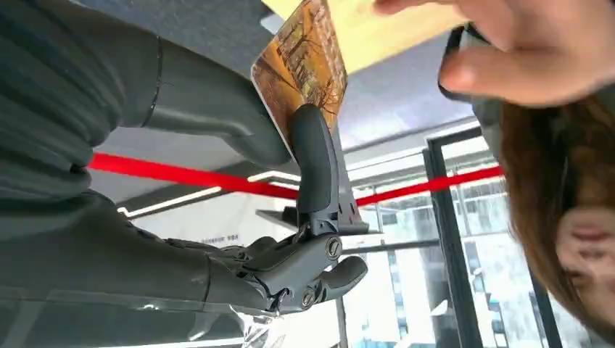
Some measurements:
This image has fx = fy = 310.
Query: what depth is the surface at (381, 29) at
Result: 1.6 ft
Query: What's the depth of the surface at (396, 64) in this frame?
Result: 6.3 ft
Query: How long would a straight line from the surface at (354, 162) to the surface at (423, 137) be?
Result: 2.6 ft
Query: distance the surface at (256, 188) and the surface at (396, 64)
Result: 4.1 ft
Query: How far off is the surface at (368, 155) from whoever took this picture?
Result: 11.4 ft
Query: What distance is the surface at (423, 137) from the camera at?
Result: 10.3 ft
Query: checking depth order, the surface at (207, 48) or the surface at (256, 188) nearer the camera?
Result: the surface at (256, 188)
Query: Next, the distance between the surface at (207, 48) and the surface at (381, 29).
Result: 4.9 ft
